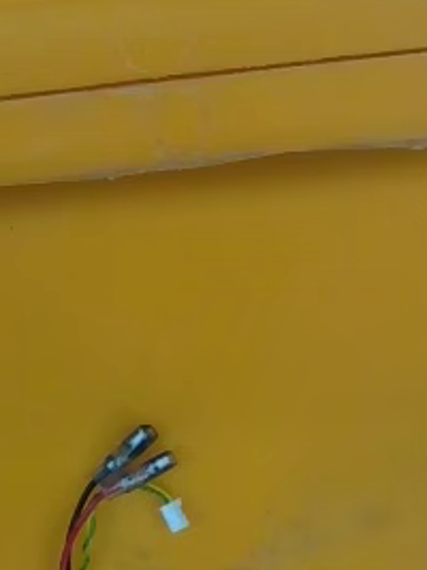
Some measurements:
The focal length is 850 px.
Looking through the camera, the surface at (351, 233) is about 9 inches away.
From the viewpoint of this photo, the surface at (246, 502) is 10 inches away.
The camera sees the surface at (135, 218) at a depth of 9 inches.
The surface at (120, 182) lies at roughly 9 inches from the camera.
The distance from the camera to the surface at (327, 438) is 9 inches.
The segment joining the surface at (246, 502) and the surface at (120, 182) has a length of 4 inches.
